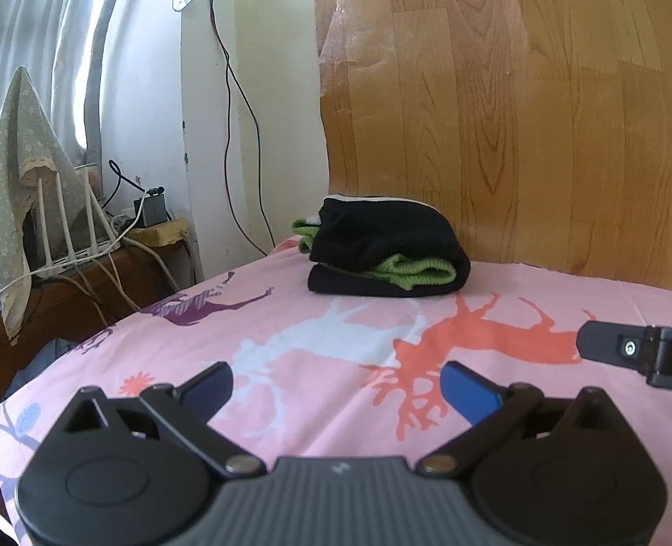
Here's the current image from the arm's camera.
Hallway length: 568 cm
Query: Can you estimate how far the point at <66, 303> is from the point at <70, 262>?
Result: 2.7 inches
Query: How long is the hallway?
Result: 568 cm
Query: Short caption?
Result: Folded dark cloth on a patterned bed
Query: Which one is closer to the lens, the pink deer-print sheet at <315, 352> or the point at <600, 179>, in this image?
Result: The pink deer-print sheet at <315, 352>
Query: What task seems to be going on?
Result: The gripper seems to be approaching a folded black and green cloth on a bed, perhaps to handle it.
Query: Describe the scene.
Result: A black gripper with blue inner pads faces a bed covered in a pink sheet with animal prints. A folded black and green cloth rests on the sheet in front of a wood-pattern panel. On the left, cables hang along a pale wall near a white rack with a cloth draped over it.
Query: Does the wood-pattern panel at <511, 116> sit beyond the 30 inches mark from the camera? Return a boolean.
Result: False
